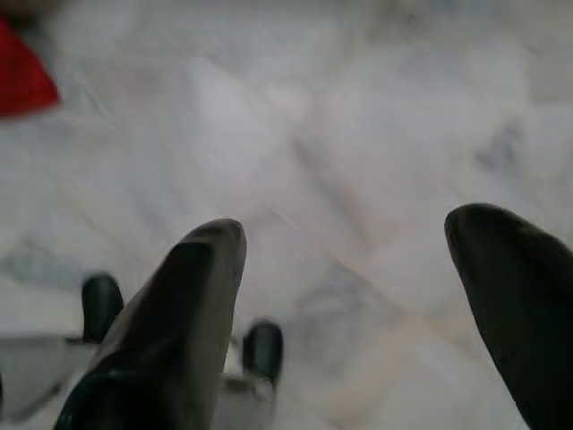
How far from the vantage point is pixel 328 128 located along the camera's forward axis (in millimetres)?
655

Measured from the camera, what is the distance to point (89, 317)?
58.9 centimetres

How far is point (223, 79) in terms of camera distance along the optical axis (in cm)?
69.7

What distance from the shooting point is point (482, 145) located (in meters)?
0.652

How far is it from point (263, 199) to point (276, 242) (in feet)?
0.265

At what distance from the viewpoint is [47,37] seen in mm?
803

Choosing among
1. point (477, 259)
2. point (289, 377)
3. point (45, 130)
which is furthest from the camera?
point (45, 130)

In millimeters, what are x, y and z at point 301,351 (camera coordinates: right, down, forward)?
(29, 247, 629)

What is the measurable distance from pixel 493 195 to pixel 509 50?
35.8cm

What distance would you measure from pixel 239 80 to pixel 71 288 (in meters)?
0.506

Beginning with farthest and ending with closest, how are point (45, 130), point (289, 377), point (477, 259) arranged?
point (45, 130)
point (289, 377)
point (477, 259)

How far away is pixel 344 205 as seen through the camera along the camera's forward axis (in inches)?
25.34

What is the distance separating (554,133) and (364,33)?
401 millimetres

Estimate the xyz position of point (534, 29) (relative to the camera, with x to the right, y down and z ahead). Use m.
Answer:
(0.549, -0.394, 0.794)

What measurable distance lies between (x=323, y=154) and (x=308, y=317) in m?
0.289

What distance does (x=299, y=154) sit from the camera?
65.6 cm

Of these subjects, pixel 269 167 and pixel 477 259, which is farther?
pixel 269 167

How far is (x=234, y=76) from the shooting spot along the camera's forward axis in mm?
694

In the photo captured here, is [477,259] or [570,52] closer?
[477,259]

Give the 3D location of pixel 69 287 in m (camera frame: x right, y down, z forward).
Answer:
(-0.406, 0.147, 0.684)

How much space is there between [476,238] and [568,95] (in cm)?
84.4

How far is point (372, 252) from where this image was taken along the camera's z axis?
24.99 inches

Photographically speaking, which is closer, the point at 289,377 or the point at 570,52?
the point at 289,377
